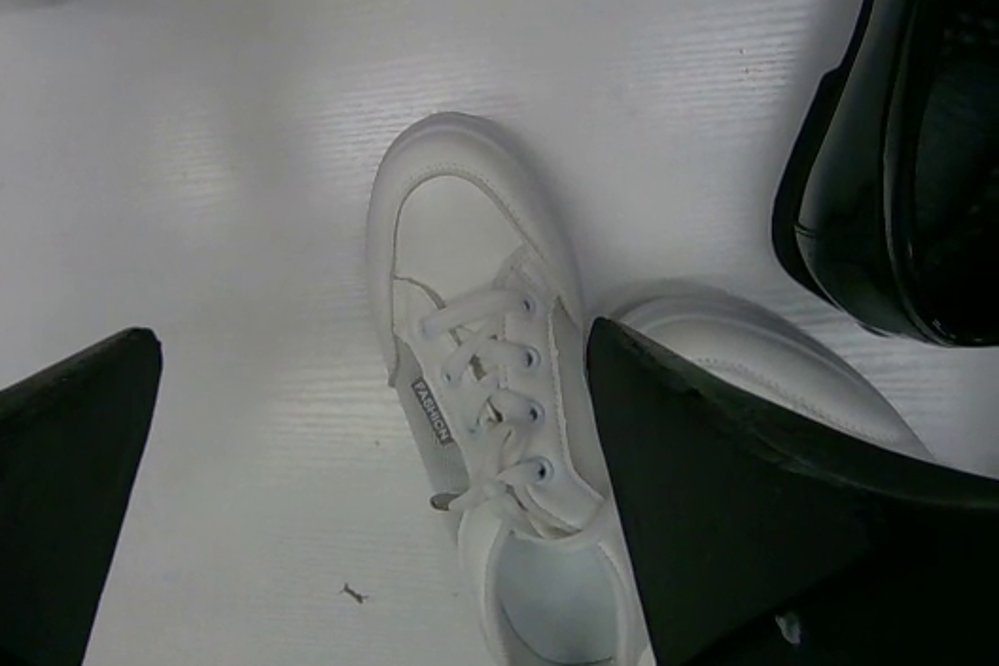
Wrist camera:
If you tore the picture into two strips with a vertical tear separating the white sneaker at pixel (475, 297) from the black boot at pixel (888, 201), which strip would the white sneaker be on, the left or right strip?
Left
From the camera's view, to sweep the black boot away from the gripper, do you sweep to the left?
No
